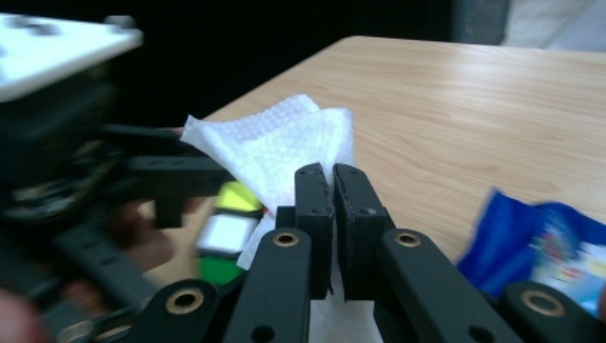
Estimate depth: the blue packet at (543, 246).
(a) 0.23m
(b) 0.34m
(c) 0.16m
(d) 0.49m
c
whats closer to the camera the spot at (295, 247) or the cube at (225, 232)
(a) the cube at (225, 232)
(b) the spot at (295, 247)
b
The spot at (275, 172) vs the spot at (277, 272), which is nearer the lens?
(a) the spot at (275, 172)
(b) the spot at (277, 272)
b
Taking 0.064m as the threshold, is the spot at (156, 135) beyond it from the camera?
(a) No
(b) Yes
b
